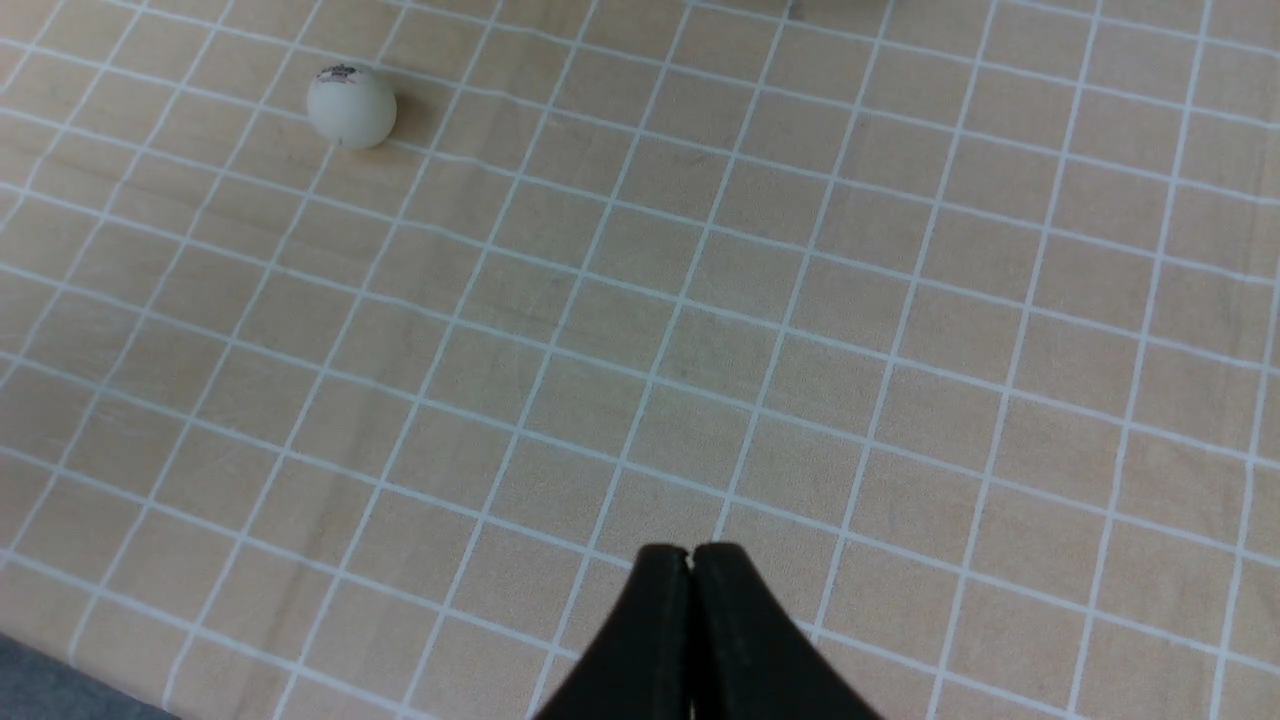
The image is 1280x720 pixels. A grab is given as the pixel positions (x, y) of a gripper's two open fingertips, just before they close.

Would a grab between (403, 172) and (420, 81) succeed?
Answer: No

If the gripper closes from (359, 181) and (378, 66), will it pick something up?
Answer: Yes

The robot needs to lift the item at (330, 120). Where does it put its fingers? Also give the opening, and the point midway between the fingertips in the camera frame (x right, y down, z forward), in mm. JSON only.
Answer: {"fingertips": [[282, 128], [440, 111]], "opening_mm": 79, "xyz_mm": [-145, -125, 443]}

